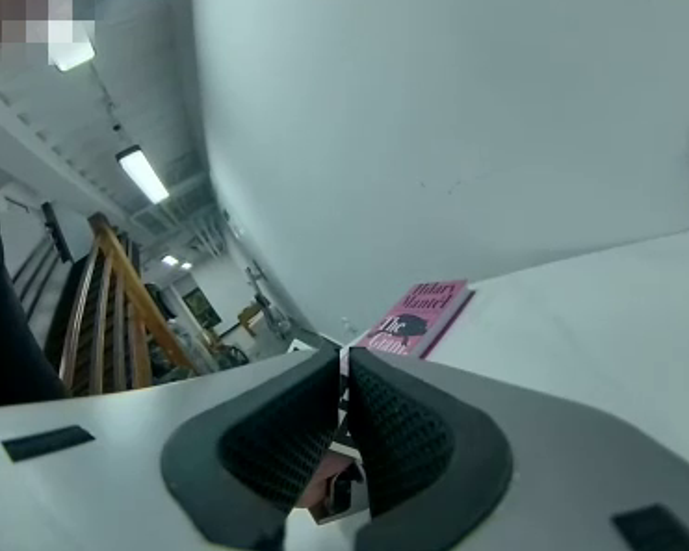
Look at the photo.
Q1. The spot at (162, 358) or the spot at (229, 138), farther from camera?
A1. The spot at (162, 358)

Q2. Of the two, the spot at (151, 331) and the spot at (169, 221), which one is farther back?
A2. The spot at (169, 221)

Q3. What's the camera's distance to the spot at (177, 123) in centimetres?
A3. 212 cm

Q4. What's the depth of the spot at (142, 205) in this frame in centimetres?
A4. 307 cm

